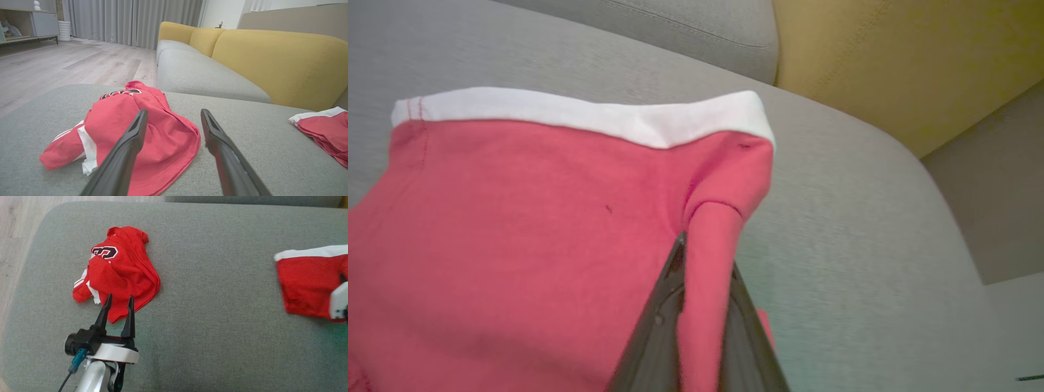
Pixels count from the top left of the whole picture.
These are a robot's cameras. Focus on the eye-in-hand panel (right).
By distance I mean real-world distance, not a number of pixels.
The direct distance between point (921, 63) and point (807, 117) works out to 210 mm.
The camera is separated from point (807, 117) by 272 mm.
Point (969, 117) is at a depth of 401 mm.
Looking through the camera, point (828, 47) is about 366 mm away.
Taking depth into account, point (862, 373) and point (846, 238) are 89 mm apart.
Of the two, point (862, 373) and point (921, 63), the farther is point (921, 63).
A string stretched from point (969, 117) to point (828, 47) would measure 258 mm.
